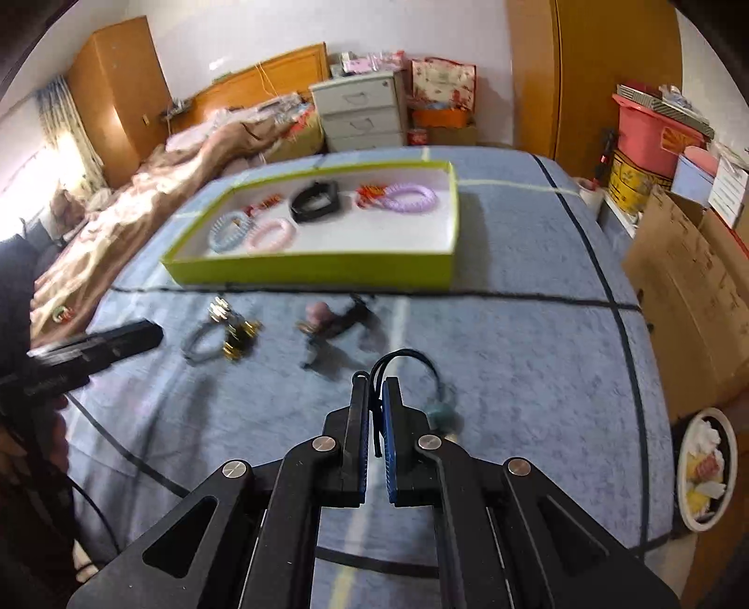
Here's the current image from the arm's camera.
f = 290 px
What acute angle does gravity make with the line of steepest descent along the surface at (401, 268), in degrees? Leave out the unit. 0
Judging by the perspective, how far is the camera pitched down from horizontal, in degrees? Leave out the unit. 48
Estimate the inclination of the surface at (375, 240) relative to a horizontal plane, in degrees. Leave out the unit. 1
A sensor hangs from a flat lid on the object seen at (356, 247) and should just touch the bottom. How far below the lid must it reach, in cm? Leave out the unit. 3.1
